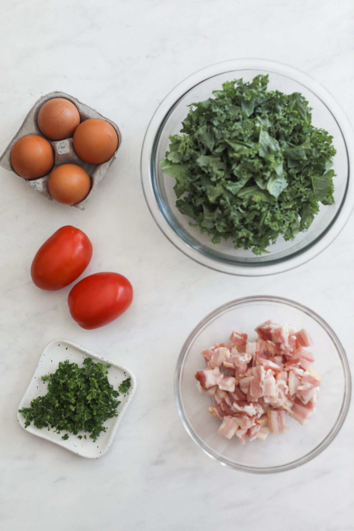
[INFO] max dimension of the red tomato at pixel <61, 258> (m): 0.073
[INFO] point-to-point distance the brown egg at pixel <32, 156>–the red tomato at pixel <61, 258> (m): 0.106
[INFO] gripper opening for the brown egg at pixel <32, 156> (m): 0.044
